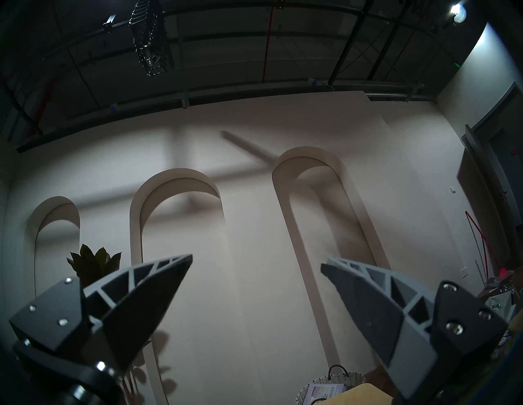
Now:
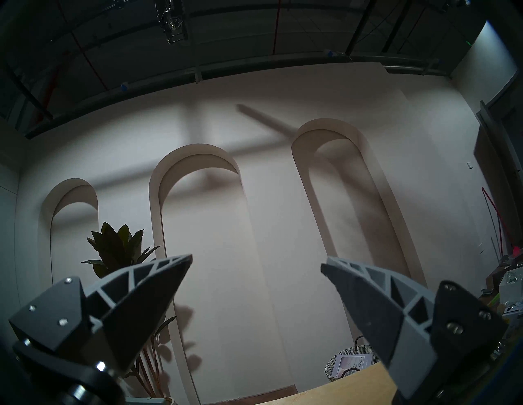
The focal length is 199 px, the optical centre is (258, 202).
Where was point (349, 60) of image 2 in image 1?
[332, 89]
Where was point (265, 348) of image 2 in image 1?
[241, 375]
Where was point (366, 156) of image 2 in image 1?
[345, 182]
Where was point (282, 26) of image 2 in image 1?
[271, 53]
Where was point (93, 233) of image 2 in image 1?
[72, 254]
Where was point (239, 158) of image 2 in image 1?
[221, 184]
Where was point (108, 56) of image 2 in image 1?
[101, 75]
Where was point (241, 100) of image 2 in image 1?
[226, 127]
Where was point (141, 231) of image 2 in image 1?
[119, 254]
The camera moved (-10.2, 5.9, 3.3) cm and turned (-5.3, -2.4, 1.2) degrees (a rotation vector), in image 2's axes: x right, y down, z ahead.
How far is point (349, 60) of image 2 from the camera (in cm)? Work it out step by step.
In image 1: (332, 89)
Lens distortion: too large to triangulate
Estimated depth ≈ 220.2 cm
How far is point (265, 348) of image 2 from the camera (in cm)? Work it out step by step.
In image 1: (241, 375)
Lens distortion: too large to triangulate
Estimated depth ≈ 146.5 cm
